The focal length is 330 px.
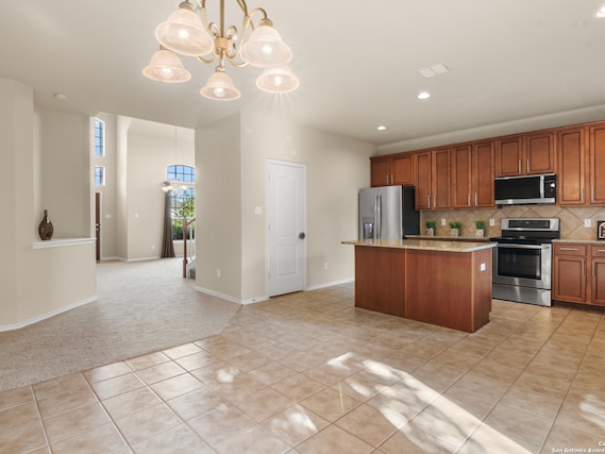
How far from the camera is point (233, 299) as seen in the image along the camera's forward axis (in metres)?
4.89

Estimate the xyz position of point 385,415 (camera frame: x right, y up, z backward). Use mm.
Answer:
(515, -1170, -2054)

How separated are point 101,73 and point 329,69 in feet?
7.87

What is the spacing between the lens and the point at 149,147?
10.1 metres

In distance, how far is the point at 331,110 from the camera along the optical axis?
4745 mm

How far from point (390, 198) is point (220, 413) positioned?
4.85 m

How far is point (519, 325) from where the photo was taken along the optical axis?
3782 millimetres

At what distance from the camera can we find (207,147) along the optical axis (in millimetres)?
5369

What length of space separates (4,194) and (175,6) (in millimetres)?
2957

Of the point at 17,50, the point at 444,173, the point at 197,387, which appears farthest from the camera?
the point at 444,173

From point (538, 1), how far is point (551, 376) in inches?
109

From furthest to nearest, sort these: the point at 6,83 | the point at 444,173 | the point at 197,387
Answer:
the point at 444,173, the point at 6,83, the point at 197,387

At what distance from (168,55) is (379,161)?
5381 millimetres

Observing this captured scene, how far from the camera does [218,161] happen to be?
5.14 m

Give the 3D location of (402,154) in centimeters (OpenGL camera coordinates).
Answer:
(194, 140, -642)

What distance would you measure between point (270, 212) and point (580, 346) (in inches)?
156

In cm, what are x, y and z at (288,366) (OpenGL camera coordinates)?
(-12, -116, -276)

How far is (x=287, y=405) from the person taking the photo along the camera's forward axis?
2164 mm

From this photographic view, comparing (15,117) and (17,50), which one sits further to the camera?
(15,117)

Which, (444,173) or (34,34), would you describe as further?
(444,173)

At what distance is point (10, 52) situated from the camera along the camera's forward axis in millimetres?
3080

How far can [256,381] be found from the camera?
8.20ft

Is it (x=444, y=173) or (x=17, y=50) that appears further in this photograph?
(x=444, y=173)
